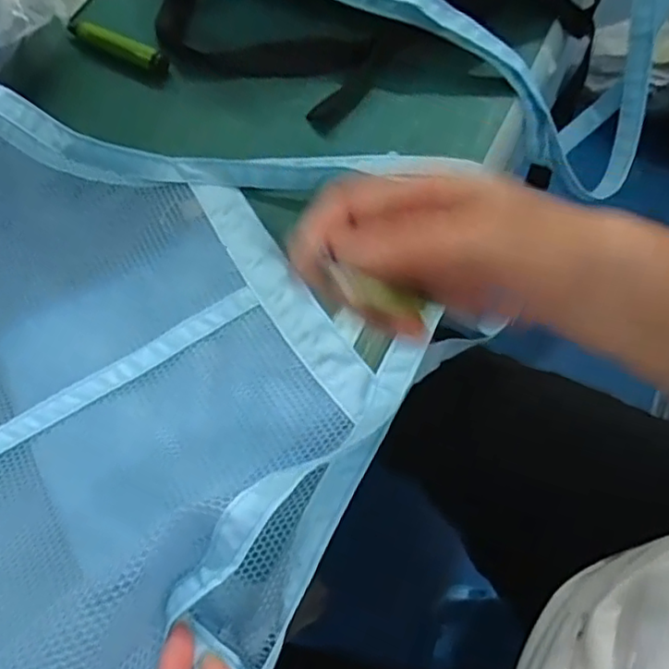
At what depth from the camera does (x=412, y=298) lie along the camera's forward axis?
0.850ft

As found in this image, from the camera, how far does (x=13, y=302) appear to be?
43.1 centimetres

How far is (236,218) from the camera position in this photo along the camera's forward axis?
44.8cm

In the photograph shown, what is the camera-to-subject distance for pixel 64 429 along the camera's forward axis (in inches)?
14.65

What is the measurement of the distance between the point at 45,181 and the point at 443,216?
32.6 centimetres

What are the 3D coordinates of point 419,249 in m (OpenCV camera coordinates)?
(0.033, -0.033, 0.248)

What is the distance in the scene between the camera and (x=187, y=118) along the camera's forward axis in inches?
20.38

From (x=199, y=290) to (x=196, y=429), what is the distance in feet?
0.349

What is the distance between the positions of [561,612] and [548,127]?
0.370 meters

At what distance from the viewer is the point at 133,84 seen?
53.5cm

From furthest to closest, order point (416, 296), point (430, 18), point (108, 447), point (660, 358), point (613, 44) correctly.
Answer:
point (613, 44) → point (430, 18) → point (108, 447) → point (660, 358) → point (416, 296)

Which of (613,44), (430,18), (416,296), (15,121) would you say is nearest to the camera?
(416,296)

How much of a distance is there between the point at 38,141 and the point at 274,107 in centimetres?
18.5

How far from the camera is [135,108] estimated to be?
0.528m

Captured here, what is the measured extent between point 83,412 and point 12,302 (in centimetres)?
11.7

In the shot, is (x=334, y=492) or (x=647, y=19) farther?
(x=647, y=19)

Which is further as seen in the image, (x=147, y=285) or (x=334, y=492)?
(x=147, y=285)

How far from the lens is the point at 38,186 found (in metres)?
0.443

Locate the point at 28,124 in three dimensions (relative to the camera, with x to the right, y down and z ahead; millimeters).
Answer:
(-216, -148, 428)

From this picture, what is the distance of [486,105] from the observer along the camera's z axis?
1.627 ft

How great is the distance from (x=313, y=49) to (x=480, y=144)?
0.157m

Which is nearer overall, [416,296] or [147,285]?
[416,296]

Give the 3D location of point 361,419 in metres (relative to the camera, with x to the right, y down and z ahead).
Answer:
(0.015, 0.048, 0.349)
